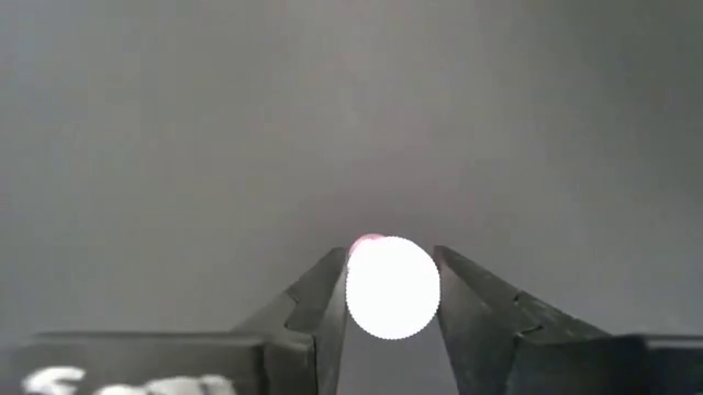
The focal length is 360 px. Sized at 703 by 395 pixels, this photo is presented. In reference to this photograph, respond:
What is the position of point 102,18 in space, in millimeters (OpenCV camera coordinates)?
(-122, -89, 172)

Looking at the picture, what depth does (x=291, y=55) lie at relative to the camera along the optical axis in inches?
6.54

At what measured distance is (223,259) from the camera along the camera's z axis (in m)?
0.16

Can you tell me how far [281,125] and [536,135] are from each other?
0.12 meters

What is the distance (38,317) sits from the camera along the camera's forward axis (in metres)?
0.16

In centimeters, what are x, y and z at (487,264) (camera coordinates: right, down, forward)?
(5.9, 2.9, 15.5)

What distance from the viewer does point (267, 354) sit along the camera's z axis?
0.04 metres

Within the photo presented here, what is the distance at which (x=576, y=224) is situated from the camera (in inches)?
6.08

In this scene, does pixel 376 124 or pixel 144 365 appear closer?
pixel 144 365

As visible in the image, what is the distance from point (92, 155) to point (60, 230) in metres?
0.04

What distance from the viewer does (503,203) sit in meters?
0.16

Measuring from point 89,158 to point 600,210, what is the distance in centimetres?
23.5

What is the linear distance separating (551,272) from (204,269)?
6.03 inches

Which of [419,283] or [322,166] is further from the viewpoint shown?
[322,166]

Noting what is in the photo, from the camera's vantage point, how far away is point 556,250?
154 millimetres

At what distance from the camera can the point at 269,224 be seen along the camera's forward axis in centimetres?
16.0

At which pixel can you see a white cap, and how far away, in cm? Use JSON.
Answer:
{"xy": [394, 288], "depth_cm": 9.8}

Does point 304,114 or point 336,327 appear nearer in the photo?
point 336,327
